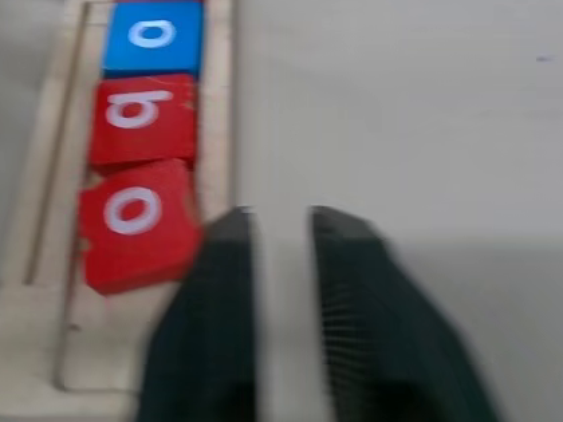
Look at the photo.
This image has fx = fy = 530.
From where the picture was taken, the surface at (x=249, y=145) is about 165 millimeters away.
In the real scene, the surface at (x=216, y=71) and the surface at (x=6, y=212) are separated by 80 millimeters, point to point.
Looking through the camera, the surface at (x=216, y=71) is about 174 millimeters away.
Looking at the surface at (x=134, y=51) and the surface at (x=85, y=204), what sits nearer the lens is the surface at (x=85, y=204).
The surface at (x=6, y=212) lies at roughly 150 millimeters from the camera.
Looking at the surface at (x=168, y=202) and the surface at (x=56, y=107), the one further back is the surface at (x=56, y=107).
